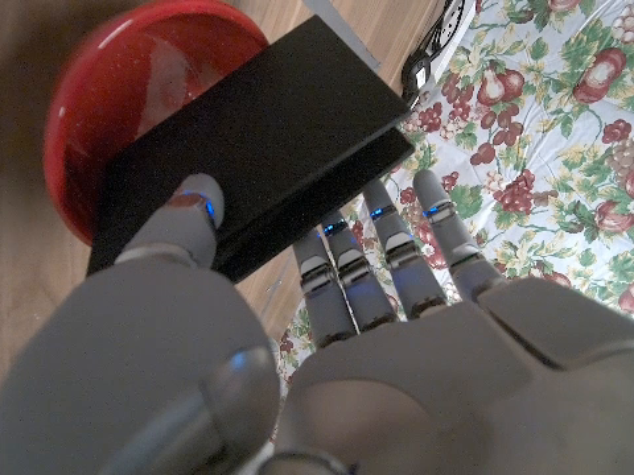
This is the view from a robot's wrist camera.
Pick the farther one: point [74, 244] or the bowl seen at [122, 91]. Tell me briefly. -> Looks like point [74, 244].
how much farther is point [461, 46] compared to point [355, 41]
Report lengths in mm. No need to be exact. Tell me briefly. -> Around 263 mm deeper.
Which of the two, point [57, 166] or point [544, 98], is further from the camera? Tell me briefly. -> Point [544, 98] is further.
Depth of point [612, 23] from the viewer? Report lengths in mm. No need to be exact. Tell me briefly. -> About 519 mm from the camera.
